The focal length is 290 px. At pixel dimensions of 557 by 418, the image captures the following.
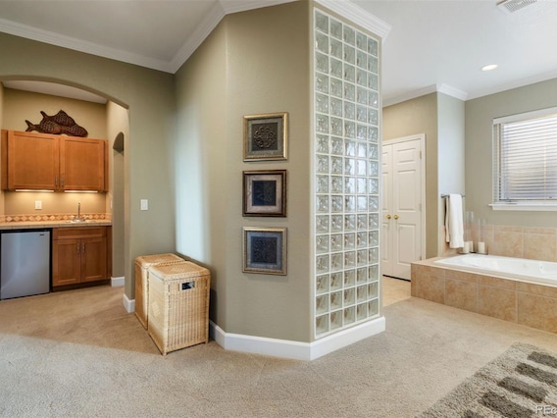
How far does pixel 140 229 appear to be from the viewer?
3202 millimetres

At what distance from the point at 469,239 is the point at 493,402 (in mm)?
3090

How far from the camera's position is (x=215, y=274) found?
2.51 m

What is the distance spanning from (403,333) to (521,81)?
359 centimetres

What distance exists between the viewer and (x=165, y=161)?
131 inches

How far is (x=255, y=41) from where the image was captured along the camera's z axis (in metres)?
2.27

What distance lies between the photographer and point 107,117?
4.63 metres

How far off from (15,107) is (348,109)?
4587 mm

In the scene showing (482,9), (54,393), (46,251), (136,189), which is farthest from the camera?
(46,251)

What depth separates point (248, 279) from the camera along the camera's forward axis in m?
2.32

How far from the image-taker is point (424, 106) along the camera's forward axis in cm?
406

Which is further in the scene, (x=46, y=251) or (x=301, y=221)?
(x=46, y=251)

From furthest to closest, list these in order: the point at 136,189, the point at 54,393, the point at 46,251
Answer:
the point at 46,251
the point at 136,189
the point at 54,393

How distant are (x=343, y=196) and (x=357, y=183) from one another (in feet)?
0.68

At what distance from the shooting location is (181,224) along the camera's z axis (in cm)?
318

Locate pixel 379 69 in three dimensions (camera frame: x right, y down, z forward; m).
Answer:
(0.93, -1.28, 2.65)

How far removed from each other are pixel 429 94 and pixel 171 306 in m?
4.13

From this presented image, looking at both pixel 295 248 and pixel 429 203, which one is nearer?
pixel 295 248

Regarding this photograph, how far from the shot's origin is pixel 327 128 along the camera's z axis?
2288 millimetres

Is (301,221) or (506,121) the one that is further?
(506,121)

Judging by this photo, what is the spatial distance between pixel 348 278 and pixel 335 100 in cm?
146

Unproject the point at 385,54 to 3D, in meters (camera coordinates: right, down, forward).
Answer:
(1.17, -1.67, 3.14)

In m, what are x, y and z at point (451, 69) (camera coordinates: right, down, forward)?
(2.07, -1.67, 3.44)
